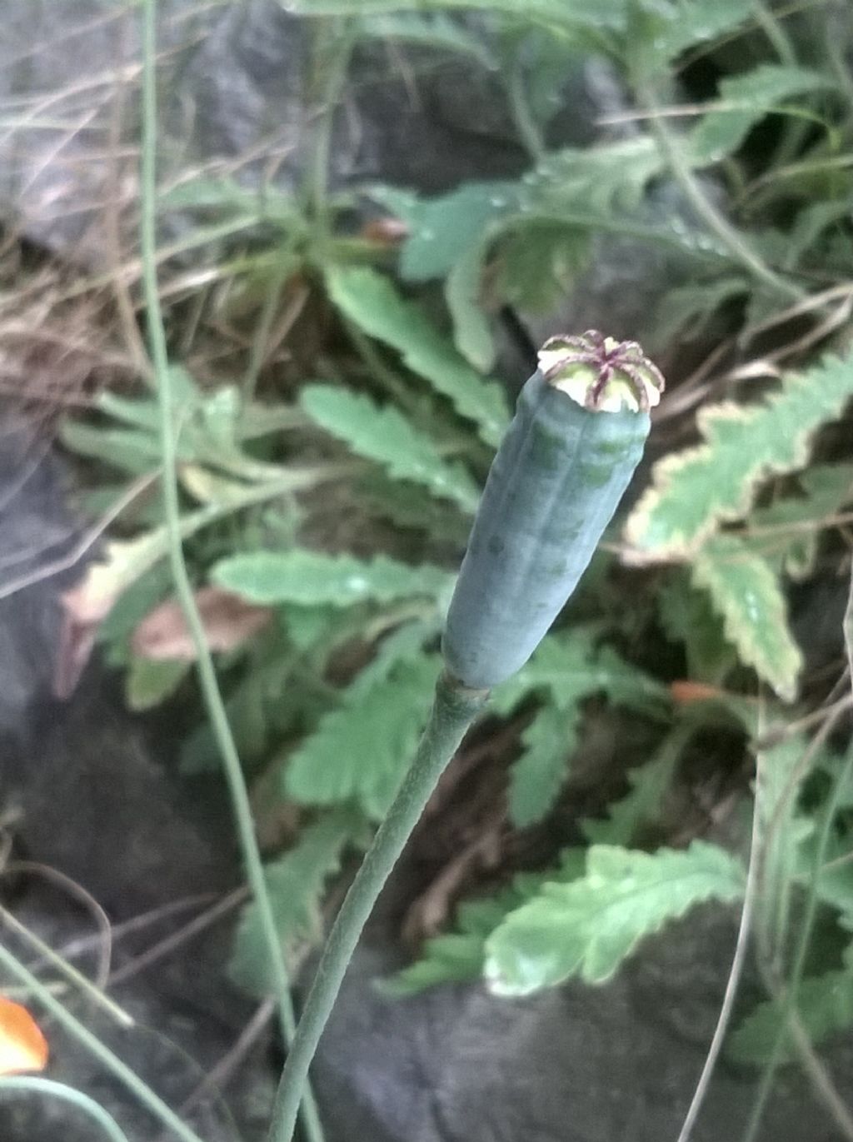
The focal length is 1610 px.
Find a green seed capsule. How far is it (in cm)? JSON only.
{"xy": [548, 499], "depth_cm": 8.9}
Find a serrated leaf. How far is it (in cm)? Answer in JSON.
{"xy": [604, 914], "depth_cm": 17.4}
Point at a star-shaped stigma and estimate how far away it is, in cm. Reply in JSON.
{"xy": [601, 370], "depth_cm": 8.6}
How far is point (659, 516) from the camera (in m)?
0.18
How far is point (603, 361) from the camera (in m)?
0.09
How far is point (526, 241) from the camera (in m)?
0.22
